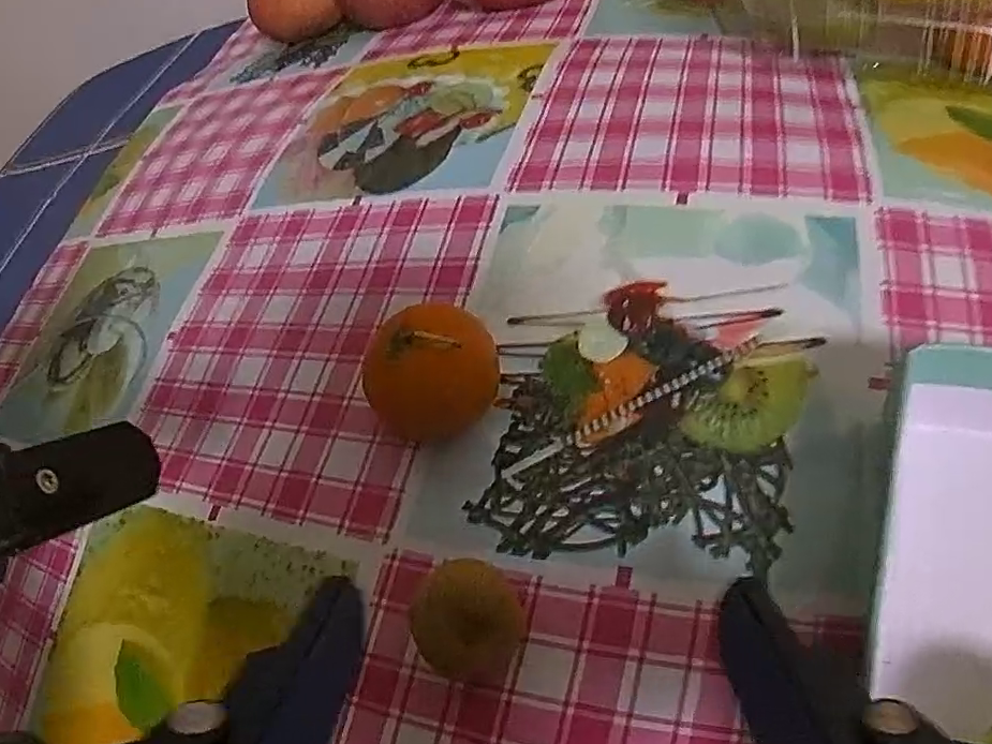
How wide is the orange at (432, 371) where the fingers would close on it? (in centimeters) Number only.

3.6

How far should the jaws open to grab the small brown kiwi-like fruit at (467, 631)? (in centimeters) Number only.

2.5

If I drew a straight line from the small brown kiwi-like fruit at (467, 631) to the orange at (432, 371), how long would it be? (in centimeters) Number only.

6.3

